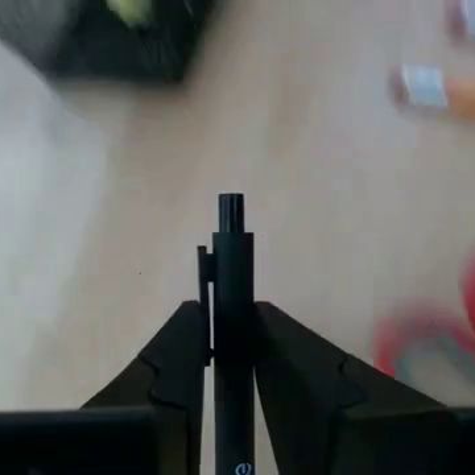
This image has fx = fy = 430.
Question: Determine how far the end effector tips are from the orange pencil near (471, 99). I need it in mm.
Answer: 132 mm

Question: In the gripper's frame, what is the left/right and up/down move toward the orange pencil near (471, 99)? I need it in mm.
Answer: right 97 mm; up 52 mm

